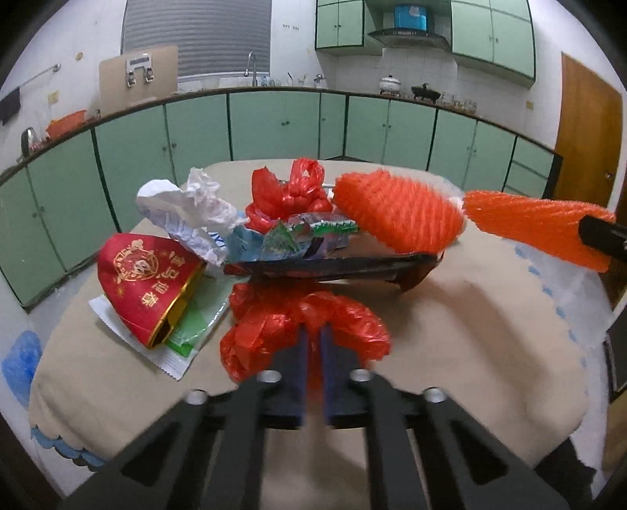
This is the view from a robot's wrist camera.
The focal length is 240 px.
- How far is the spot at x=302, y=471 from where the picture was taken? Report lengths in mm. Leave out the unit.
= 91
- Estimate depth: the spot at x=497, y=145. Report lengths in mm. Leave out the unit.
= 1296
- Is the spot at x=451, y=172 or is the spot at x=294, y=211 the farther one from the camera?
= spot at x=451, y=172
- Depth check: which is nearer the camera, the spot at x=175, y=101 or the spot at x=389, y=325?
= spot at x=389, y=325
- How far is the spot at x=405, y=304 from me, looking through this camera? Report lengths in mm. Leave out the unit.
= 184
